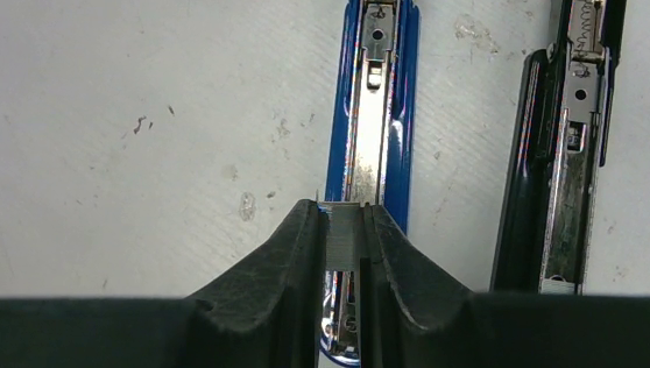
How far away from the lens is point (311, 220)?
0.127 metres

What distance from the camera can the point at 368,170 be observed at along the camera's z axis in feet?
0.626

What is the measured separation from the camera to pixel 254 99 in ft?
0.733

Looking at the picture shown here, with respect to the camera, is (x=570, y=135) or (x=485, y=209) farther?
(x=485, y=209)

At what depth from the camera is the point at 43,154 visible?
238 millimetres

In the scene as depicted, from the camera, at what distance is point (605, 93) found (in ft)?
0.572

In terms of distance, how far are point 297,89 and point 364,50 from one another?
0.137 feet

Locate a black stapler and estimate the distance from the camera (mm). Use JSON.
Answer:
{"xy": [573, 140], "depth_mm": 178}

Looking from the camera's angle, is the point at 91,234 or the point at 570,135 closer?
the point at 570,135

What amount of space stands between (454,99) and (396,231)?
111mm

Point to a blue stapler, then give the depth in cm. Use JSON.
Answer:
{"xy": [378, 70], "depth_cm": 18.9}

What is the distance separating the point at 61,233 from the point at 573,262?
0.708 feet

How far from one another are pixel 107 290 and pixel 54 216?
0.139 ft

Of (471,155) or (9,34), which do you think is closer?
(471,155)

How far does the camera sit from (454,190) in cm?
21.1

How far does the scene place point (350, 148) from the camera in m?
0.192

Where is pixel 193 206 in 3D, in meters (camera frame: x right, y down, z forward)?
(-0.057, 0.010, 0.227)

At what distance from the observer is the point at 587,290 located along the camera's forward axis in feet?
0.664

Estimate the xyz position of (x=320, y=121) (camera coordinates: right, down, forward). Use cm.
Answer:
(-0.1, -2.7, 21.9)
